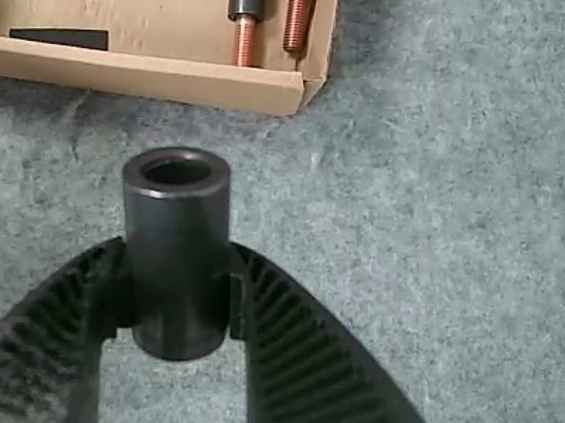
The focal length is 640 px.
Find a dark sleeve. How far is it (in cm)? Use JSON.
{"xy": [179, 239], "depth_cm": 12.0}
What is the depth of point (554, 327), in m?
0.299
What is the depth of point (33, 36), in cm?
32.9
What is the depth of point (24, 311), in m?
0.107
